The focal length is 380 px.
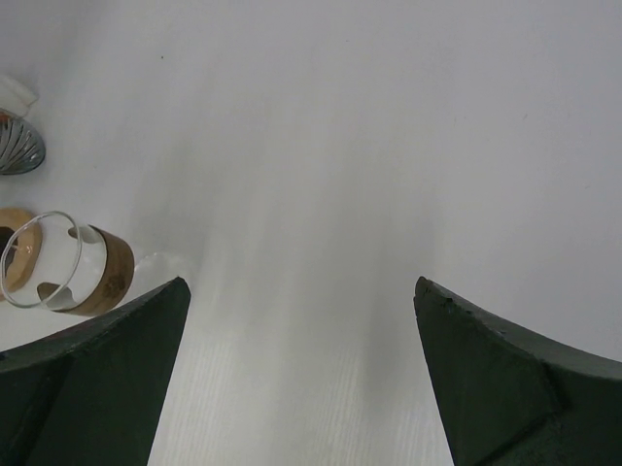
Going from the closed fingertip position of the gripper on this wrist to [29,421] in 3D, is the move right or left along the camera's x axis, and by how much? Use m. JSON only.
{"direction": "left", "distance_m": 0.044}

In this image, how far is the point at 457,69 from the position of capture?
37.4 centimetres

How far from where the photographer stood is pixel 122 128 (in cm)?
48.4

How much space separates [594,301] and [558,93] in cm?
18.6

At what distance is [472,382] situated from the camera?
9.8cm

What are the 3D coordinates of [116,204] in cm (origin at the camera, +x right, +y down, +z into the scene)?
(-22.9, -3.8, 44.6)

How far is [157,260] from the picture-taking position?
403mm

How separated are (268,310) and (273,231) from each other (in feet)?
0.252

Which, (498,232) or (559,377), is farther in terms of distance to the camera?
(498,232)

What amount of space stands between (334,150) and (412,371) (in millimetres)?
218

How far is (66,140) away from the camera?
50.9 cm

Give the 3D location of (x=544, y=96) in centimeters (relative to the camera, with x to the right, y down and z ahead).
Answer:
(21.1, -12.6, 34.0)

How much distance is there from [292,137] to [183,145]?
136 mm

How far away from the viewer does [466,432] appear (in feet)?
0.336

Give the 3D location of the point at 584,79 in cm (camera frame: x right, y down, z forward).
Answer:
(24.4, -14.0, 33.5)

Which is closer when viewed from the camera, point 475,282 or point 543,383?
point 543,383

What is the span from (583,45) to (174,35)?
47.8 cm

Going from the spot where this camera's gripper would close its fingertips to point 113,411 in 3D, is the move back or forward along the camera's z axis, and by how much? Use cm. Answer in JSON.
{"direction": "back", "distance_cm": 5.8}

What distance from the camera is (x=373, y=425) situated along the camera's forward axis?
11.66 inches

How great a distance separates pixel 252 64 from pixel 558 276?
0.389 metres

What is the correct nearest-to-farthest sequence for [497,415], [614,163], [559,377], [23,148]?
[559,377] < [497,415] < [614,163] < [23,148]

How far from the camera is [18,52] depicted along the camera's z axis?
610 mm

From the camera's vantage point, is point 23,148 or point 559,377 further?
point 23,148

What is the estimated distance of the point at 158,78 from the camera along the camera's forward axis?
0.495 m

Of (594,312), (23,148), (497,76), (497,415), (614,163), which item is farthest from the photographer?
(23,148)

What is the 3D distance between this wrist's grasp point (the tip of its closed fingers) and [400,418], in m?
0.201

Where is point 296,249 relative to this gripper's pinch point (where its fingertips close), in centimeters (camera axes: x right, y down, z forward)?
(-1.0, -0.8, 21.3)
